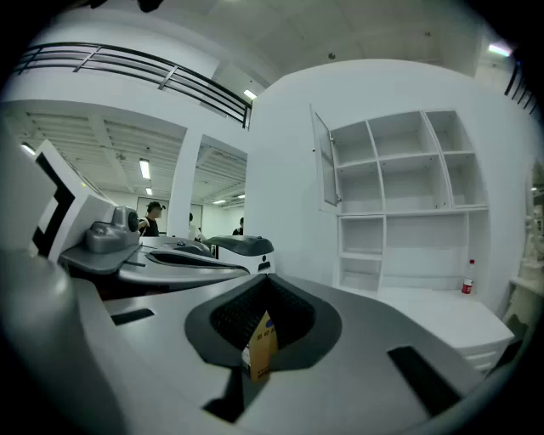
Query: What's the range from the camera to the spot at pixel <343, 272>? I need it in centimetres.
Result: 84.6 cm
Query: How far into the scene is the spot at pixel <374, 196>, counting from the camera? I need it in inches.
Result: 30.6 in
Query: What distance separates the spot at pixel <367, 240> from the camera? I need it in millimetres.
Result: 790 mm
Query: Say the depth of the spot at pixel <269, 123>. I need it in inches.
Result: 64.5 in
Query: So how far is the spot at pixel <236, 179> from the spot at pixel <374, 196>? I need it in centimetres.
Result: 320.6 cm
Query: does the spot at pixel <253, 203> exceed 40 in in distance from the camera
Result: yes
